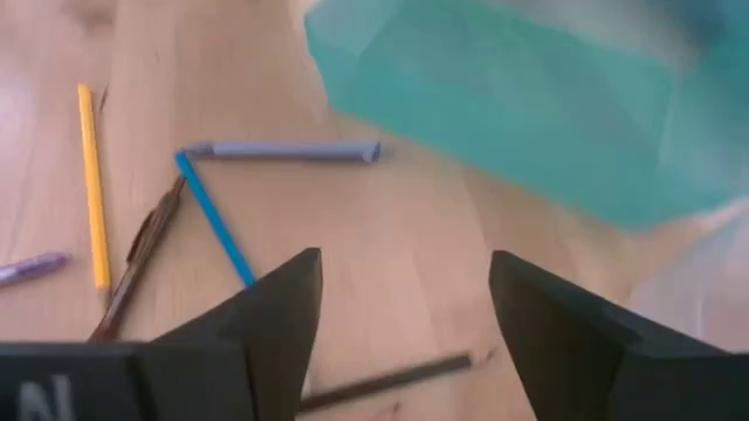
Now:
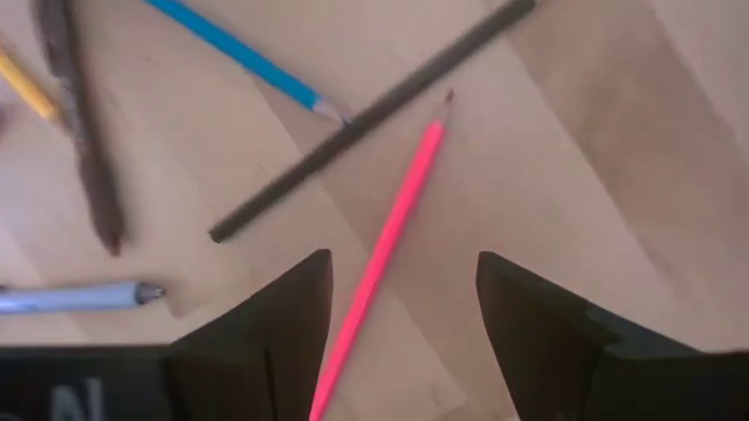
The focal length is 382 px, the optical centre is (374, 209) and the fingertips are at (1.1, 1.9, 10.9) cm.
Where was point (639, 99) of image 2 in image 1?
out of view
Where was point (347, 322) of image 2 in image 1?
out of view
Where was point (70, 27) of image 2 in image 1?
[161, 237]
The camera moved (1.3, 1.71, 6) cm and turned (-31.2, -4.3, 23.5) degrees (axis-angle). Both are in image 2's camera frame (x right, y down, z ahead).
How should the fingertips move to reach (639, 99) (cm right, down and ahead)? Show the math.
In image 1: out of view, so can't triangulate
Depth ≈ 13.9 cm
Right of the camera ≈ 9.8 cm
Down from the camera ≈ -4.0 cm
From the fingertips = (right, down, depth) - fingertips = (9.8, -4.0, 13.9) - (1.1, 1.9, 10.9) = (8.7, -5.9, 3.0) cm
Between the fingers? no
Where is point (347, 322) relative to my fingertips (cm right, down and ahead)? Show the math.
In image 1: out of view, so can't triangulate
Depth ≈ 16.3 cm
Right of the camera = (x - centre x) · depth / focal length = (347 - 374) · 16.3 / 382 = -1.2 cm
Down from the camera = (y - centre y) · depth / focal length = (322 - 209) · 16.3 / 382 = 4.8 cm
From the fingertips = (right, down, depth) - fingertips = (-1.2, 4.8, 16.3) - (1.1, 1.9, 10.9) = (-2.3, 2.9, 5.4) cm
Between the fingers? no
